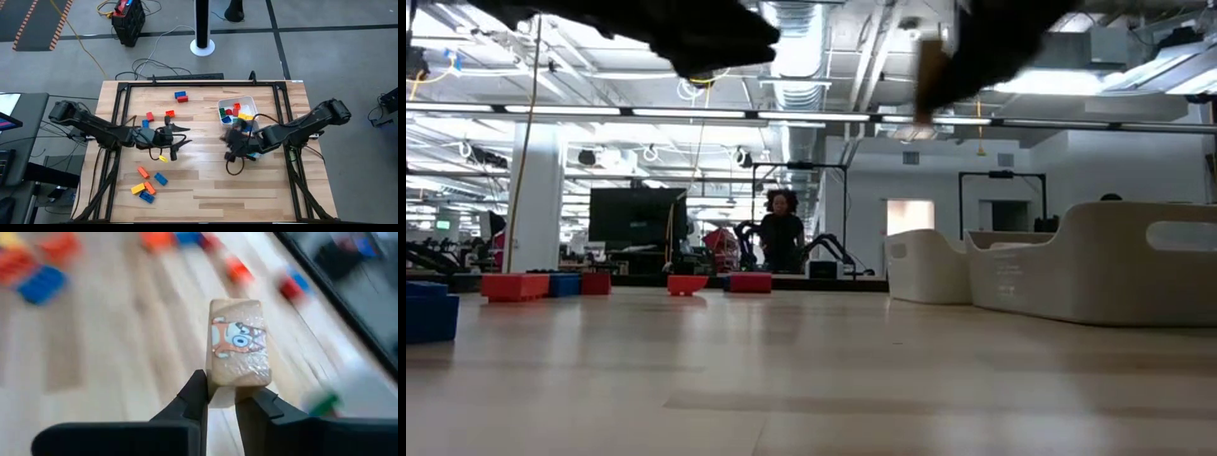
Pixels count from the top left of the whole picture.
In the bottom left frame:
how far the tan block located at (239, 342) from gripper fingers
4.0 centimeters.

